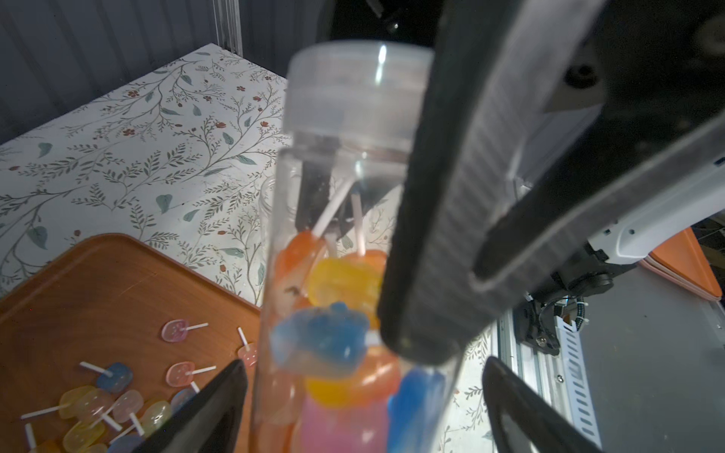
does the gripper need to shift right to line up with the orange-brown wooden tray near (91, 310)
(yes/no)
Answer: no
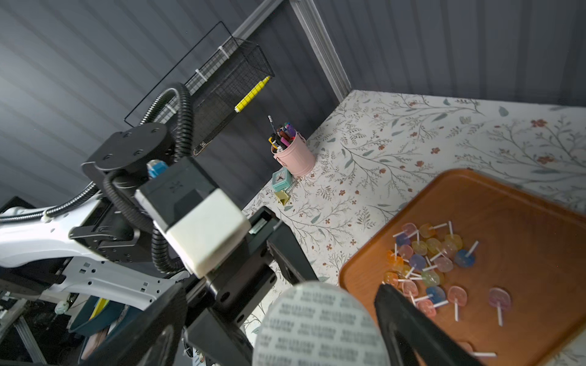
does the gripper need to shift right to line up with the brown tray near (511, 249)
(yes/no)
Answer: yes
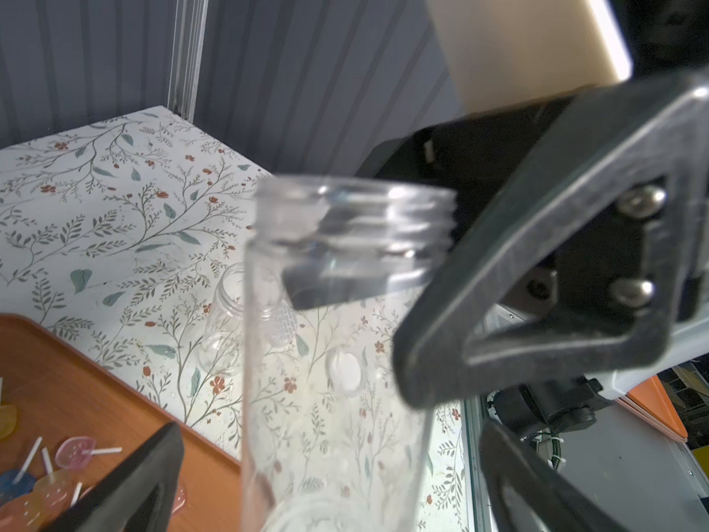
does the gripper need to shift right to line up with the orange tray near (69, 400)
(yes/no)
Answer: no
